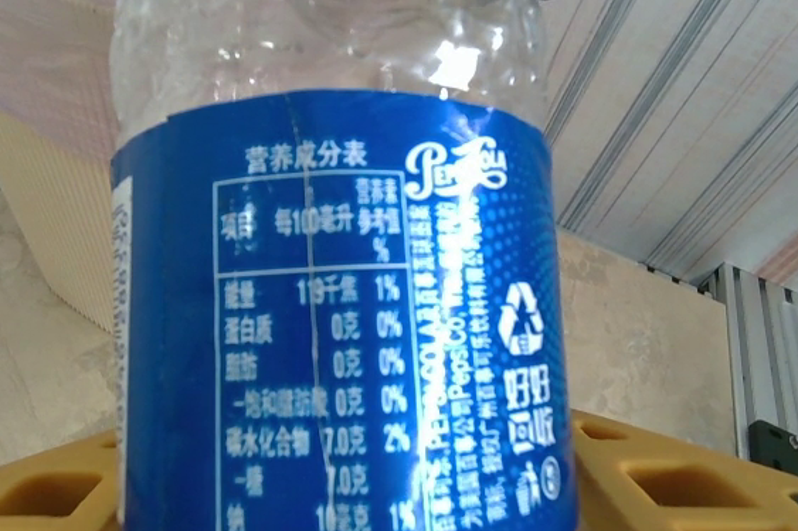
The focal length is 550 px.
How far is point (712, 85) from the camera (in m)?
0.54
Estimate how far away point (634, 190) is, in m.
0.64
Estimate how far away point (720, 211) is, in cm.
61.1
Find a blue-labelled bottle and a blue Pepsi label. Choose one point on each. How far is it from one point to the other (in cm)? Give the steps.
Blue-labelled bottle: pixel (339, 313), depth ≈ 5.3 cm
Blue Pepsi label: pixel (346, 361), depth ≈ 5.2 cm
Difference in the image plane ≈ 0.4 cm
Depth difference = 5.3 − 5.2 = 0.1 cm
Straight-line distance = √(difference in the image plane² + depth difference²) = √(0.4² + 0.1²) = 0.4 cm
